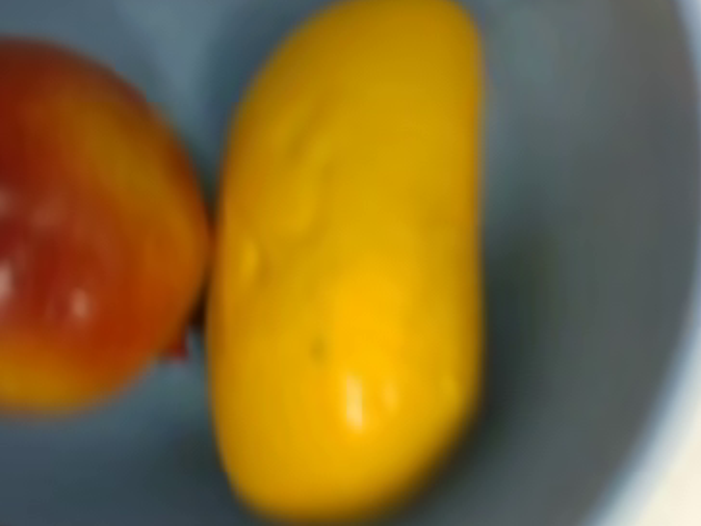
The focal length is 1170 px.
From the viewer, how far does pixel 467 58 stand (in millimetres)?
235

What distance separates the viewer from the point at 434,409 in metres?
0.225

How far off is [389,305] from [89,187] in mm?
61

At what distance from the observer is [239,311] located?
22.6 centimetres

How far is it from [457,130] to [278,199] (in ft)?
0.124

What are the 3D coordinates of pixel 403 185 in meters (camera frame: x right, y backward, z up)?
(0.010, -0.223, 0.015)

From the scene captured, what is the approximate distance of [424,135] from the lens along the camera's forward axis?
225 millimetres

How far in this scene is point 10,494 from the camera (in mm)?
250

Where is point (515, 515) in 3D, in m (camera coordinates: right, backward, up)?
(0.031, -0.215, -0.047)

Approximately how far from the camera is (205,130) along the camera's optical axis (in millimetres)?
272

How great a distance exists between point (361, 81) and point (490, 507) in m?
0.084

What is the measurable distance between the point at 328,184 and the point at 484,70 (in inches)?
1.86

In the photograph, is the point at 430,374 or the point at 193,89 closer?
the point at 430,374

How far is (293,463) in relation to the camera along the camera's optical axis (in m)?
0.224

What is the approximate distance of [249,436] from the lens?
0.227 meters

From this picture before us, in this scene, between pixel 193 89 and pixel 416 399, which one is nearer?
pixel 416 399

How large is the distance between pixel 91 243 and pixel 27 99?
30 mm

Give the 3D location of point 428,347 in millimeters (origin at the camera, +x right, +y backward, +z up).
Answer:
(15, -224, -16)

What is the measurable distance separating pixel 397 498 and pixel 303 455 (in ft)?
0.069

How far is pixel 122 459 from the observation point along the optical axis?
0.874 feet
